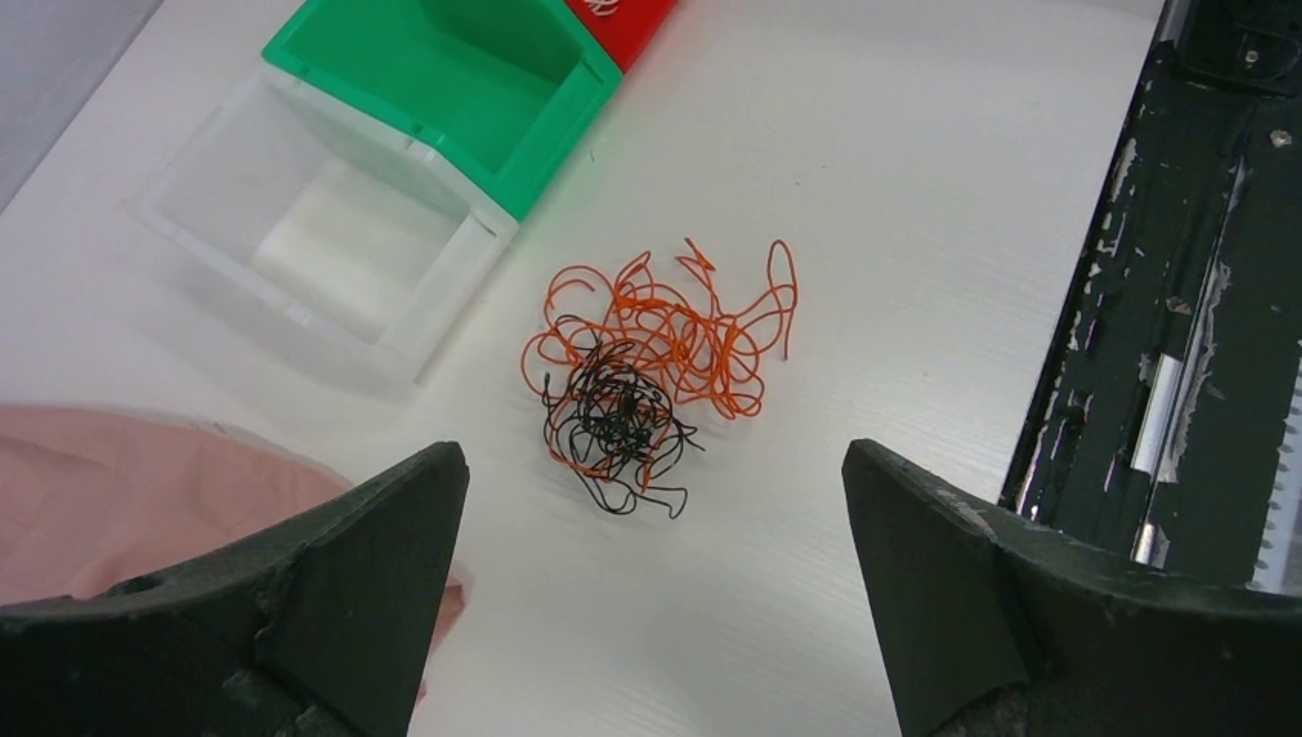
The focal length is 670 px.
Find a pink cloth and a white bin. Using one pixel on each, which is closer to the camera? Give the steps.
Pink cloth: pixel (132, 492), depth ~ 36.7 cm
White bin: pixel (313, 203), depth ~ 45.7 cm
Depths: 36.7 < 45.7
Closer: pink cloth
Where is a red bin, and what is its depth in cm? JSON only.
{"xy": [616, 34], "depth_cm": 42.0}
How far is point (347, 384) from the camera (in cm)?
41.7
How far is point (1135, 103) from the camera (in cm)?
41.6
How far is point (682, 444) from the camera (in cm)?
36.8
